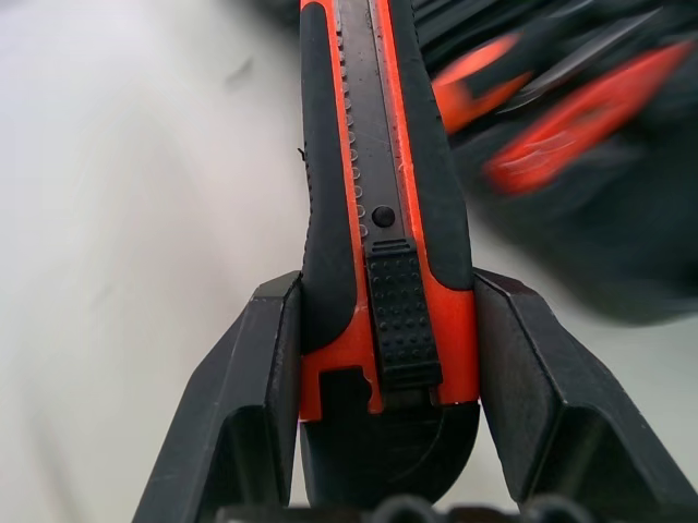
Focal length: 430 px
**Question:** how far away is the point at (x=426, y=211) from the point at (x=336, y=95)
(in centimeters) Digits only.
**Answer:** 4.0

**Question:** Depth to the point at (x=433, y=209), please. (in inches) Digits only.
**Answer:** 3.7

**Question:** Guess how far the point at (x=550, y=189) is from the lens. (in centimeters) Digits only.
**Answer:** 13.9

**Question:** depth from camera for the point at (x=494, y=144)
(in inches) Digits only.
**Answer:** 5.8

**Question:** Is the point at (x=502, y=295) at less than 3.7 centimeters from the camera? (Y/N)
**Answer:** N

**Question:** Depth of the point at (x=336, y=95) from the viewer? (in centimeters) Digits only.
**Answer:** 10.8

